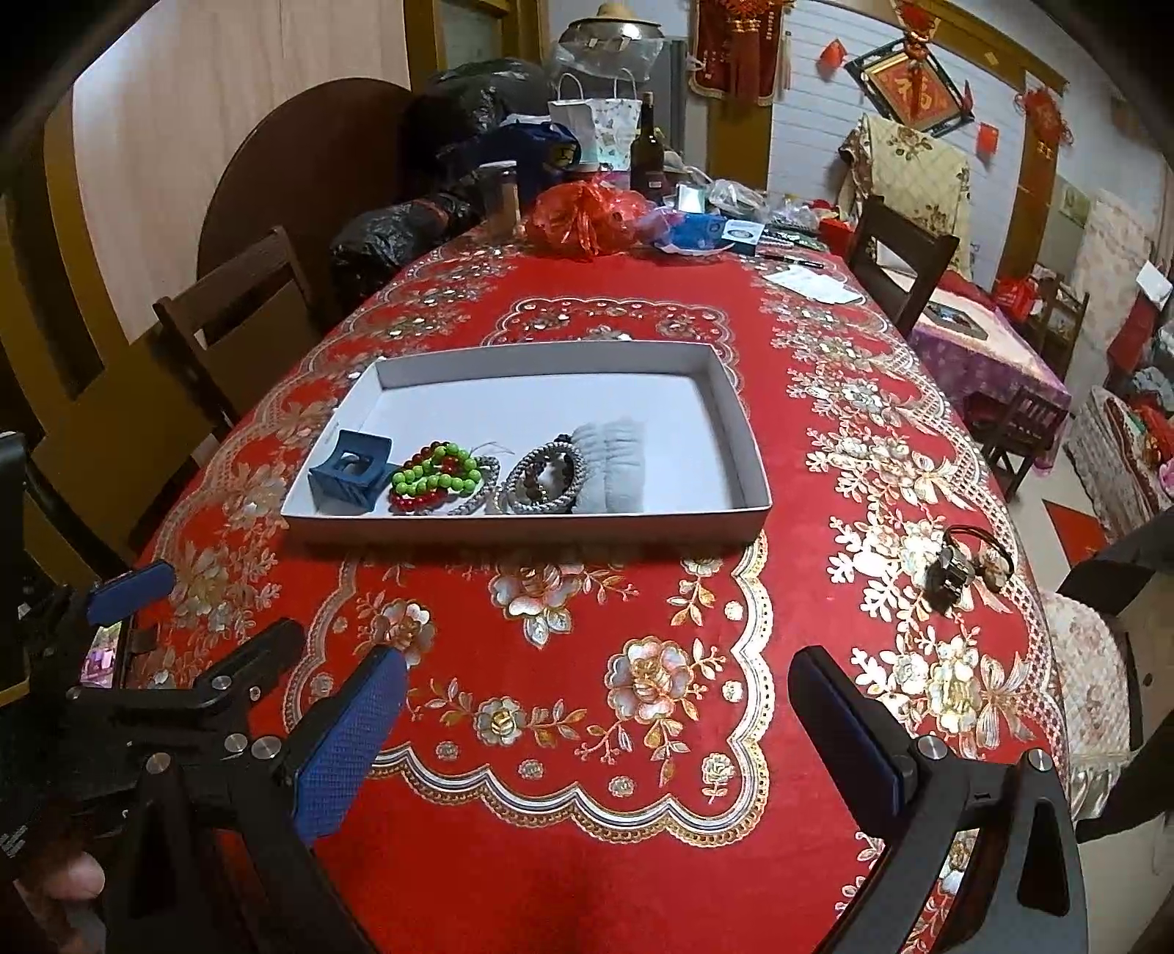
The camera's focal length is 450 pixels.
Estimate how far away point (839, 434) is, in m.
0.359
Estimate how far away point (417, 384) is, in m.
0.423
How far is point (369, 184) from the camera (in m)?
0.973
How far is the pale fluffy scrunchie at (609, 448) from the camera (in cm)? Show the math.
Real size ≈ 3.8 cm
Edge pixels: (584, 465), (644, 465)
Size in pixels = 644 - 584 = 60 px
Distance = focal length * real size / size in pixels = 450 * 3.8 / 60 = 28.5 cm
